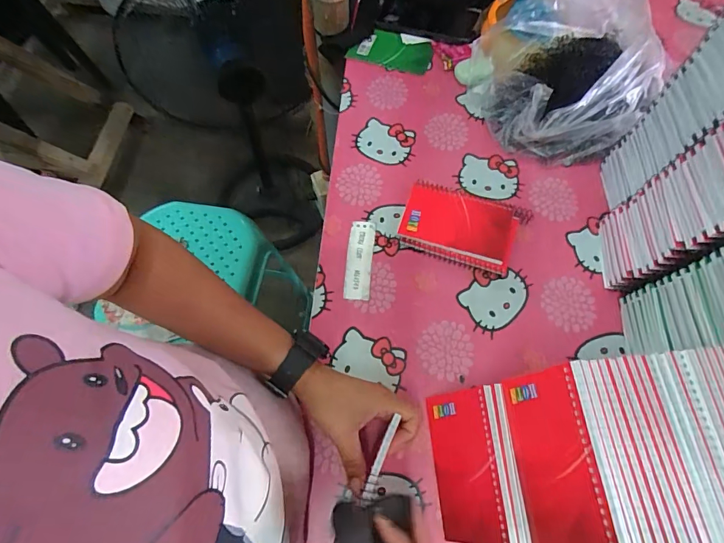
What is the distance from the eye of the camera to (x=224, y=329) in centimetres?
37.9

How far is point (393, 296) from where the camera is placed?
19.30 inches

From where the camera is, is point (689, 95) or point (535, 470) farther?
point (689, 95)

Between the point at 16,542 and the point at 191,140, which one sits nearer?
the point at 16,542

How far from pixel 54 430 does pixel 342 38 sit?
0.674 meters

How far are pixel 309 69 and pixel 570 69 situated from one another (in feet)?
1.461

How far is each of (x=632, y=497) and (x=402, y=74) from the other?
1.976ft

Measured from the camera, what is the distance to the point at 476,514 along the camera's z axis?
1.184 feet

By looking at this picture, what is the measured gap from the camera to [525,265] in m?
0.501

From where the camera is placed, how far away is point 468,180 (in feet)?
1.821

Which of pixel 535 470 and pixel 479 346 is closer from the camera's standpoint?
pixel 535 470

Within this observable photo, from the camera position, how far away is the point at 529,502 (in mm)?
331

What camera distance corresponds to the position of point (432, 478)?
410 millimetres

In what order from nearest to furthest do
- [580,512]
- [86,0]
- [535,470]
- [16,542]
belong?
[16,542] → [580,512] → [535,470] → [86,0]

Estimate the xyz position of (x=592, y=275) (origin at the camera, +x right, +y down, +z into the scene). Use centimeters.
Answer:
(28.2, 0.5, 49.8)

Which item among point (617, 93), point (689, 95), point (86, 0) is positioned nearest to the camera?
point (689, 95)

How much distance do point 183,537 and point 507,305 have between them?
0.395 meters

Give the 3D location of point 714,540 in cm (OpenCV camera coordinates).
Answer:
(22.8, 17.4, 26.3)

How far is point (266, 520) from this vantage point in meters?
0.288

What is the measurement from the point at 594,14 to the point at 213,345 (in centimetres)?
66.3

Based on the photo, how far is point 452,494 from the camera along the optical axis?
38.2cm

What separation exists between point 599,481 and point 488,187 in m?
0.372

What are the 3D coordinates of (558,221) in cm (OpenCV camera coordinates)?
(25.8, -6.6, 53.4)
